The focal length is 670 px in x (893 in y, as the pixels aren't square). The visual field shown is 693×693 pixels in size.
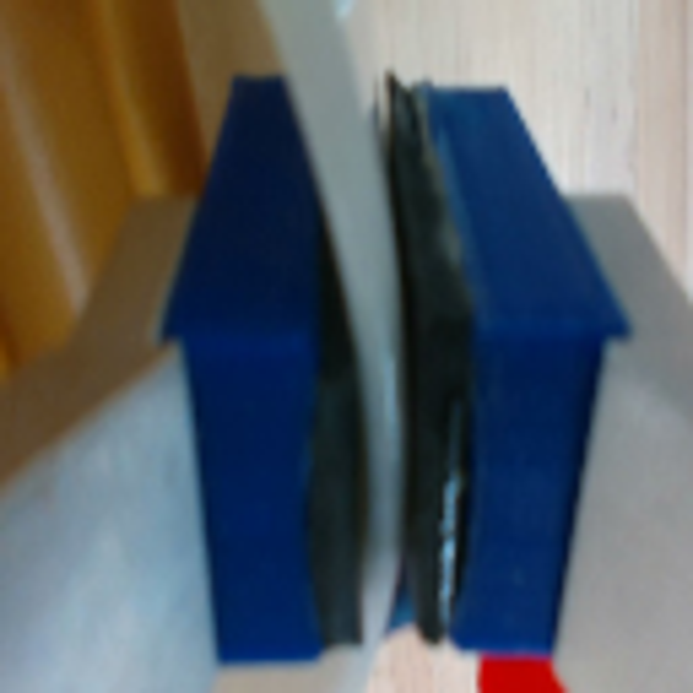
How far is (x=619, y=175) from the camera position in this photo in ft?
1.428

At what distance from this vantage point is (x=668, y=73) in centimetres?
41.3

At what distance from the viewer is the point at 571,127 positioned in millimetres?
425

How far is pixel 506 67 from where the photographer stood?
413mm

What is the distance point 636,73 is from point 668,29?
0.082ft

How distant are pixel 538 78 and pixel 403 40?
86 millimetres

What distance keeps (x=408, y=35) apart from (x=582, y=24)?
10.4cm

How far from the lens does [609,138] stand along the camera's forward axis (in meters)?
0.427

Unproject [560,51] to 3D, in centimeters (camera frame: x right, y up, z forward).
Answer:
(12.9, 13.3, 41.0)

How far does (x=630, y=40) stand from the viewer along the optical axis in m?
0.407

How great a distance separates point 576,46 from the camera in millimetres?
409

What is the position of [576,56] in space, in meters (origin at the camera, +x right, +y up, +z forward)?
(0.139, 0.131, 0.411)

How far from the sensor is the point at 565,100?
419 mm

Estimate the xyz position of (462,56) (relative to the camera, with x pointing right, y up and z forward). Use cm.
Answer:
(7.0, 13.2, 41.1)

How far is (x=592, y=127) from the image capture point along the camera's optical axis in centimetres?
42.5
